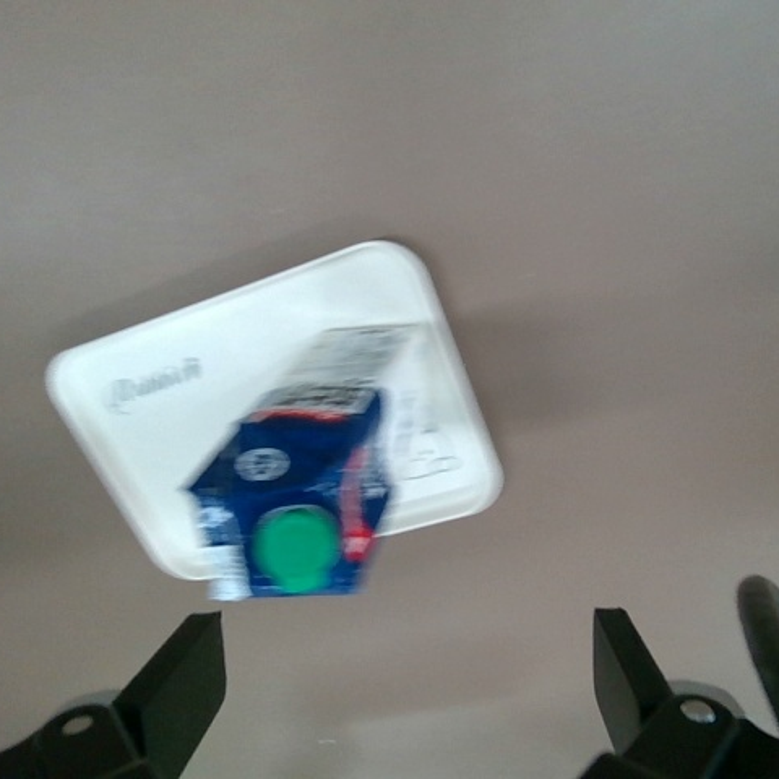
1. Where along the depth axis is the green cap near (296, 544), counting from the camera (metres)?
About 0.245 metres.
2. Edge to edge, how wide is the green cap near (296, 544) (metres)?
About 0.034 metres.
